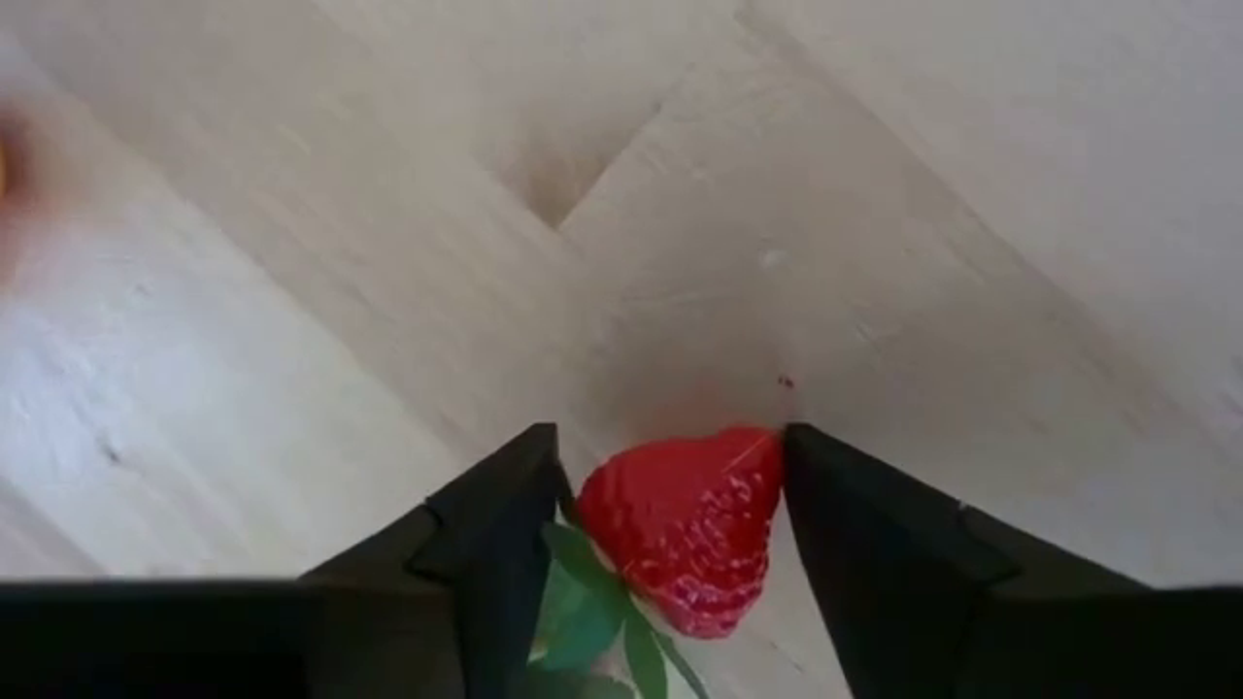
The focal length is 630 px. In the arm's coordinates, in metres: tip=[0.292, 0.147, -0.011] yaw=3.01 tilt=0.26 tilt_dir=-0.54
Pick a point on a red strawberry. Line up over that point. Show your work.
Red strawberry: at (684, 525)
Spot straight below the gripper: (679, 454)
Offset right in the image ≈ 0.003 m
Offset up in the image ≈ -0.003 m
Image right, in the arm's axes = (cos(yaw), sin(yaw)) = (cos(3.01), sin(3.01)) = (-0.991, 0.131)
Image up, in the arm's axes = (-sin(yaw), cos(yaw)) = (-0.131, -0.991)
Move = offset right × image right + offset up × image up = 0.003 × (-0.991, 0.131) + (-0.003) × (-0.131, -0.991) = (-0.003, 0.003) m
Goal = tip + move = (0.292, 0.147) + (-0.003, 0.003) = (0.289, 0.150) m
Distance to move = √((-0.003)² + 0.003²) = 0.004 m
Lined up before moving (within 0.02 m)? 0.004 < 0.02, so yes
